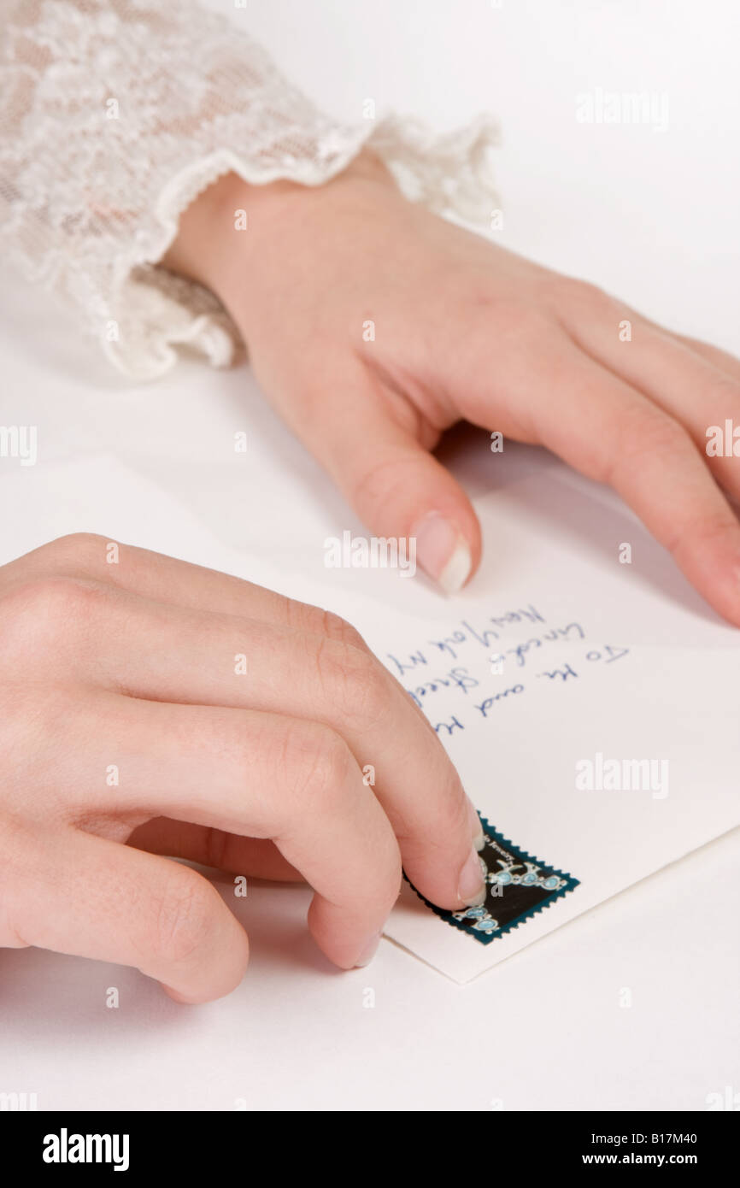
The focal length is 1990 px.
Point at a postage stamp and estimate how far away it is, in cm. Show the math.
Position in the image: (508, 889)
Edge pixels: (454, 926), (545, 862)
Size in pixels = √((545 - 454)² + (926 - 862)²) = 111 px
Real size ≈ 2.3 cm
Distance from the camera = focal length · real size / size in pixels = 1990 · 2.3 / 111 = 41.2 cm
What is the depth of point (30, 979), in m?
0.40
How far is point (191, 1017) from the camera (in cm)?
39.2
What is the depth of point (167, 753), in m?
0.37
